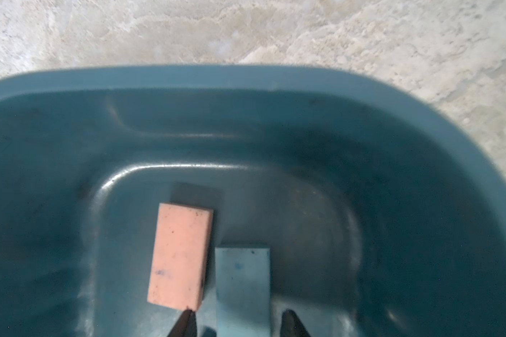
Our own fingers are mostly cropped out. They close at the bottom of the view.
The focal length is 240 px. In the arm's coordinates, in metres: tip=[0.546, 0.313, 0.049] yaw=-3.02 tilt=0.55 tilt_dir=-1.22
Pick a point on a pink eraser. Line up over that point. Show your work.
Pink eraser: at (181, 256)
Where the gripper would land: (245, 309)
Offset right in the picture ~ -0.031 m
Offset up in the picture ~ 0.021 m
Picture right, in the arm's axes = (cos(yaw), sin(yaw)) = (cos(-3.02), sin(-3.02)) = (-0.993, -0.121)
Picture up, in the arm's axes = (-sin(yaw), cos(yaw)) = (0.121, -0.993)
Move = offset right * picture right + offset up * picture up = -0.031 * (-0.993, -0.121) + 0.021 * (0.121, -0.993) = (0.033, -0.017) m
Goal = tip + move = (0.546, 0.313) + (0.033, -0.017) = (0.579, 0.296) m
Distance to move = sqrt(0.033**2 + (-0.017)**2) = 0.037 m
Lined up to begin with (within 0.02 m)? 0.037 >= 0.02, so no
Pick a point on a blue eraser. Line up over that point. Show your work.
Blue eraser: at (242, 298)
Where the gripper would land: (245, 309)
Offset right in the picture ~ -0.002 m
Offset up in the picture ~ 0.004 m
Picture right, in the arm's axes = (cos(yaw), sin(yaw)) = (cos(-3.02), sin(-3.02)) = (-0.993, -0.121)
Picture up, in the arm's axes = (-sin(yaw), cos(yaw)) = (0.121, -0.993)
Move = offset right * picture right + offset up * picture up = -0.002 * (-0.993, -0.121) + 0.004 * (0.121, -0.993) = (0.002, -0.004) m
Goal = tip + move = (0.546, 0.313) + (0.002, -0.004) = (0.548, 0.309) m
Distance to move = sqrt(0.002**2 + (-0.004)**2) = 0.004 m
Lined up to begin with (within 0.02 m)? 0.004 < 0.02, so yes
